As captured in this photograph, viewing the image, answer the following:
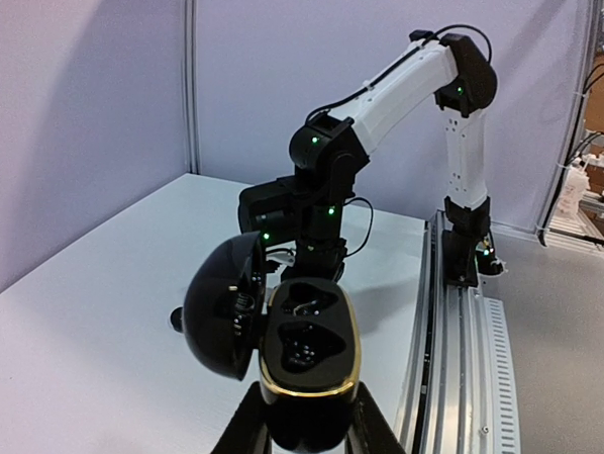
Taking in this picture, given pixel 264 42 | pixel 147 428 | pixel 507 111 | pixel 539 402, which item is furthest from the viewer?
pixel 264 42

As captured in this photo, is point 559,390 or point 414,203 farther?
point 414,203

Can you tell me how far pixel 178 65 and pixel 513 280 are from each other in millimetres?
998

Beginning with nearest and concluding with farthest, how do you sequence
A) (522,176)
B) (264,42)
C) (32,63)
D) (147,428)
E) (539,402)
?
(147,428)
(539,402)
(32,63)
(522,176)
(264,42)

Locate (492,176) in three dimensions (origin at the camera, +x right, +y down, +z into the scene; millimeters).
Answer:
(473, -123, 761)

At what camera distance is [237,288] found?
0.274 ft

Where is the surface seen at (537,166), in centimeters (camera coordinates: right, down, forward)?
(58.1, -14.6, 70.3)

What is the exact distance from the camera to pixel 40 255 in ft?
1.882

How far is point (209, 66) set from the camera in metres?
0.884

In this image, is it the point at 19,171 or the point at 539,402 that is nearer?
the point at 539,402

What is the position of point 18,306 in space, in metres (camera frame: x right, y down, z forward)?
(-0.501, 0.144, 0.457)

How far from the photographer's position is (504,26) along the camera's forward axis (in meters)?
0.589

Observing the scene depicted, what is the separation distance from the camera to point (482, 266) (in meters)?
0.644

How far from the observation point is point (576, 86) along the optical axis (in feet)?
1.899

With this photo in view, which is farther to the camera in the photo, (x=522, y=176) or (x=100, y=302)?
(x=522, y=176)

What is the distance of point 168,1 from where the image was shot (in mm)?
729

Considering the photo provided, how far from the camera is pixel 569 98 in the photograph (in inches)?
23.64

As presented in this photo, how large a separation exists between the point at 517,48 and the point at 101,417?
3.304 feet

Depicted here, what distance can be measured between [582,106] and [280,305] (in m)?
0.869

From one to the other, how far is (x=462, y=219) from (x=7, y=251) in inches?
33.67

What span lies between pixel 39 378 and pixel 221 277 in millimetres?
480

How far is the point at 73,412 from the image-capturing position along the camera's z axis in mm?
325

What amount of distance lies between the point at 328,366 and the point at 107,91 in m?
0.803
